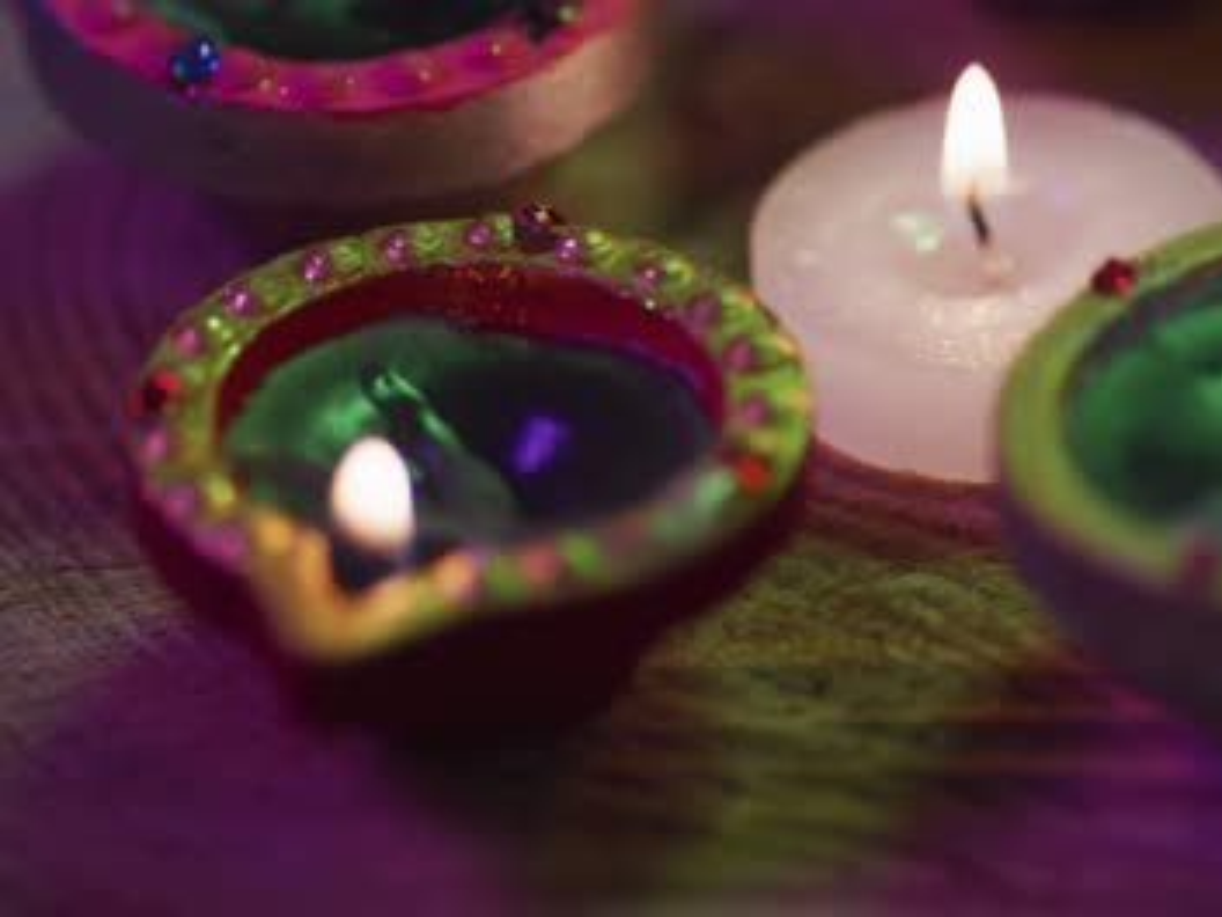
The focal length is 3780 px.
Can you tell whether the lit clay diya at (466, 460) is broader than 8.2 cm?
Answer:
nope
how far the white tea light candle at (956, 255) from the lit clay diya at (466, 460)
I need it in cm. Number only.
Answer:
5.0
